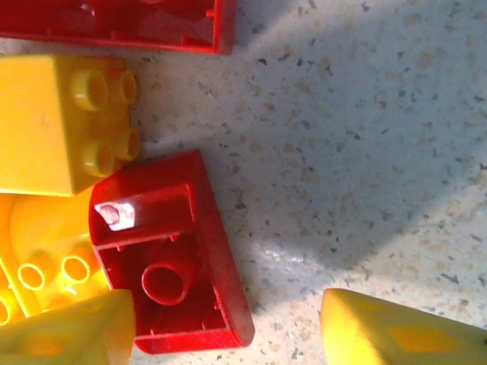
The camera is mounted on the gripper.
1. Need to align with the upside-down red brick: what's my horizontal and vertical correction?
15 mm left and 13 mm up to line up with the upside-down red brick.
2. How far is the upside-down red brick from where the picture was taken?
Looks like 92 mm.
